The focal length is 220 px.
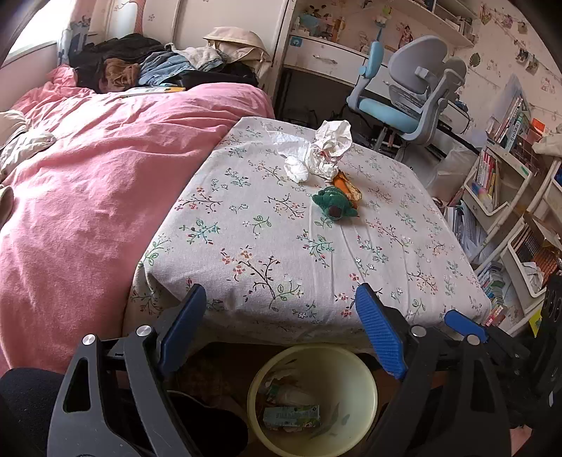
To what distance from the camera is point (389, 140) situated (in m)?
1.385

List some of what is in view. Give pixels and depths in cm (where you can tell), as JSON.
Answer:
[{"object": "green carton", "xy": [291, 416]}, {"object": "small green plush toy", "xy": [332, 203], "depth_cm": 27.5}, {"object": "yellow bin", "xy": [361, 383], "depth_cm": 29.5}, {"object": "floral cloth", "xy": [281, 253], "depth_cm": 22.1}, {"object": "pink quilt", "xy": [87, 196]}, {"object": "orange peel", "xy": [347, 190], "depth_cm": 32.6}]

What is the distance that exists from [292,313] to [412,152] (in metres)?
1.272

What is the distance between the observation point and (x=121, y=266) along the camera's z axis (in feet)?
0.573

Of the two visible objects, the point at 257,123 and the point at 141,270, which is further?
the point at 257,123

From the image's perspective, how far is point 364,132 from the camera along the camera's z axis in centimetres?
146.8

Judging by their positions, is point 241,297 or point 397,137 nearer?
point 241,297

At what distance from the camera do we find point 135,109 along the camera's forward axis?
34.8 centimetres

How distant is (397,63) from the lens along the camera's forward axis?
561 millimetres

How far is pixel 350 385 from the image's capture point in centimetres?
32.1

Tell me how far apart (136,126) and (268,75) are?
88.4cm

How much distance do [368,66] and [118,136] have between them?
33.91 inches

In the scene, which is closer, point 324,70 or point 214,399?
point 214,399

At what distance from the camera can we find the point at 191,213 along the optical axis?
0.230 meters

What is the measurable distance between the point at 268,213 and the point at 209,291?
0.121 meters

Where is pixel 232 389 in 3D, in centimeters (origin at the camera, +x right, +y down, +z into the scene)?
(-10.4, 35.9, 37.8)

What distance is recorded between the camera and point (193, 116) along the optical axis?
0.373 meters

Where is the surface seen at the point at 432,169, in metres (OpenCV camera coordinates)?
(0.757, -0.294, 0.842)
